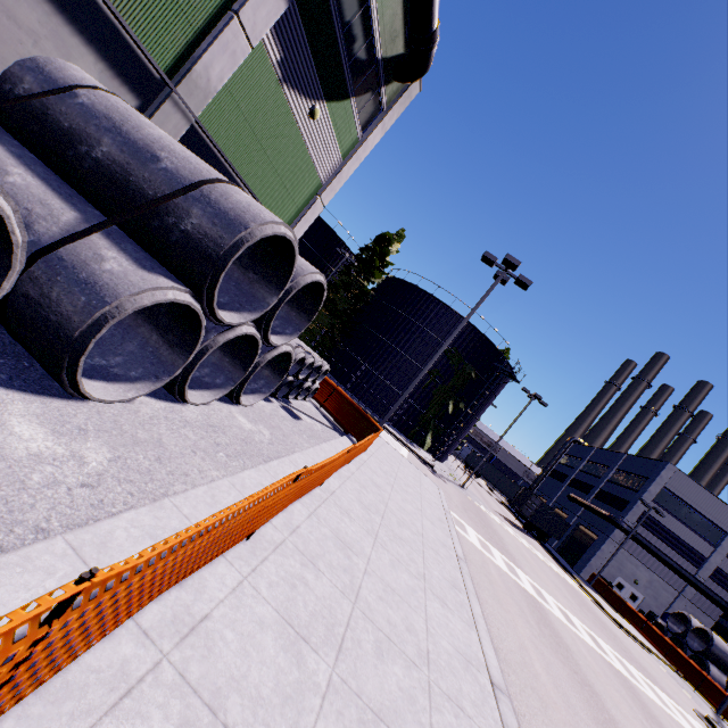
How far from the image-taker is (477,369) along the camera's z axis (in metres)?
34.9

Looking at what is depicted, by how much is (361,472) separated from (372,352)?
24.7m

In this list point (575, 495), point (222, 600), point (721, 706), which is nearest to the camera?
point (222, 600)

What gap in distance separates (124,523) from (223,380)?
4.84 m

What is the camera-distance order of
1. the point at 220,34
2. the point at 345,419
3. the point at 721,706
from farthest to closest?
the point at 721,706, the point at 345,419, the point at 220,34

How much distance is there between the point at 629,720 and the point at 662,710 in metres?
6.03

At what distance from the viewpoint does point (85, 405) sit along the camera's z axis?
4770mm

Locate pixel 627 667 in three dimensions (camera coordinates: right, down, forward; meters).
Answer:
(11.11, 12.78, 15.35)

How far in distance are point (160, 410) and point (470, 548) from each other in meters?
12.5

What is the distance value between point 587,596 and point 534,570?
12.2 metres

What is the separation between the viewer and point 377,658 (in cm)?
425

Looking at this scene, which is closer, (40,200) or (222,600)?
(222,600)

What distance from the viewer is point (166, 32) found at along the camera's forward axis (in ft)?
27.8

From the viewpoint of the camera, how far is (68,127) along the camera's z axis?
231 inches

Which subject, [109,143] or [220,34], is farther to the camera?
[220,34]

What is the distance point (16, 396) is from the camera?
4.04 m

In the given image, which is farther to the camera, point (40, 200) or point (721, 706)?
point (721, 706)

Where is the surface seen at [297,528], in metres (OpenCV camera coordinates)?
(-1.01, 2.50, 5.54)

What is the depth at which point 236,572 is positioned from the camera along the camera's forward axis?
3.85 m

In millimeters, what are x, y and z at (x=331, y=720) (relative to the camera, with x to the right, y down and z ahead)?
(-279, 3073, 3137)

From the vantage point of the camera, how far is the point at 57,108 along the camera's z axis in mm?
5965

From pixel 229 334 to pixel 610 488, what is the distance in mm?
51646

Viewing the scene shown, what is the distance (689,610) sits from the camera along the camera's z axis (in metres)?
36.3
